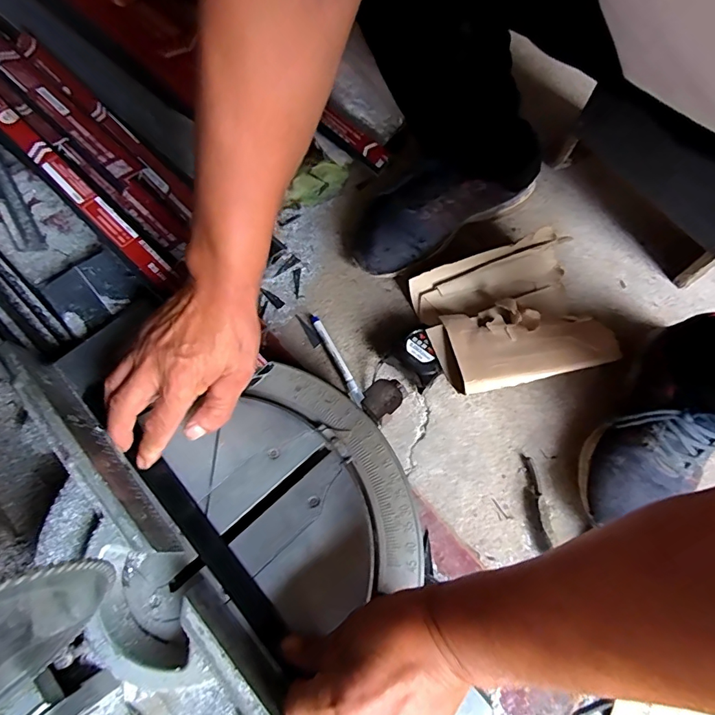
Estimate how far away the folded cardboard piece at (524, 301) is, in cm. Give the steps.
Edge pixels: (453, 388), (612, 331)
Physical size parallel to the image plane ≈ 20.7 cm
Apparent size = √((612 - 453)² + (388 - 331)²) = 169 px
Focal length ≈ 460 px
Depth = focal length × physical size / apparent size = 460 × 20.7 / 169 = 56.3 cm
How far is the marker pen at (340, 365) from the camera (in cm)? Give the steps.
Edge pixels: (310, 315), (361, 404)
Physical size parallel to the image plane ≈ 12.6 cm
Apparent size = √((361 - 310)² + (404 - 315)²) = 103 px
Depth = focal length × physical size / apparent size = 460 × 12.6 / 103 = 56.3 cm
